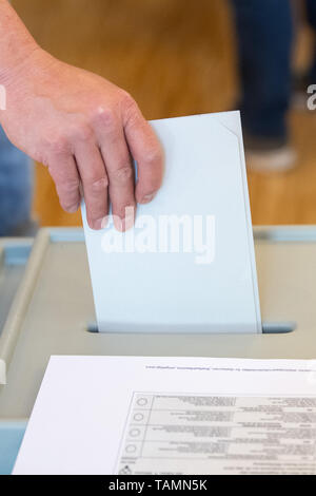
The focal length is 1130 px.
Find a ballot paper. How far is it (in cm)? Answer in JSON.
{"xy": [183, 241], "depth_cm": 97.5}
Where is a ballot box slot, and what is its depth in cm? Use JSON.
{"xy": [265, 327], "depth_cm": 101.2}
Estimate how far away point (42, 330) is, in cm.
100.8
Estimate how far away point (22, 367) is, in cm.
96.1
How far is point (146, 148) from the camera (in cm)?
93.8
